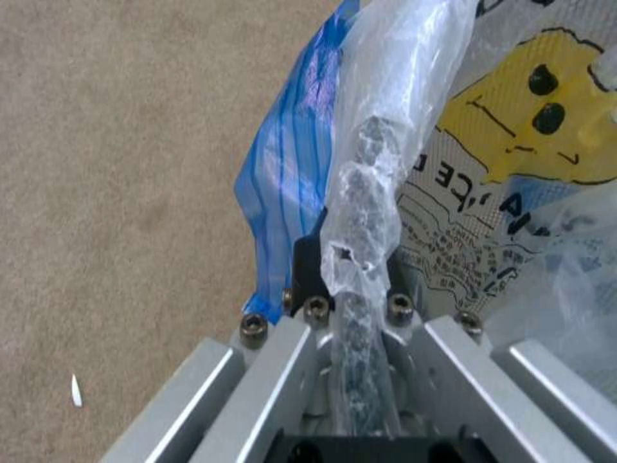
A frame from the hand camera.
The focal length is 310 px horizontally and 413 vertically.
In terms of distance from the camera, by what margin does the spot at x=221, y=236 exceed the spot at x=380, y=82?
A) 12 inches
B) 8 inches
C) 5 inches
A
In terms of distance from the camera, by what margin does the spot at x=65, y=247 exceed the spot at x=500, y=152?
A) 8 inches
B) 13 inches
A
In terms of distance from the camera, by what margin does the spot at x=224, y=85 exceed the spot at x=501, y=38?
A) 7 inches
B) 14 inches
B
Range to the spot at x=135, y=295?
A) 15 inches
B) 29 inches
A
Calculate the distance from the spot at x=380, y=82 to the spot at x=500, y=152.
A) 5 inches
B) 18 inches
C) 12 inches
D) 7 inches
A
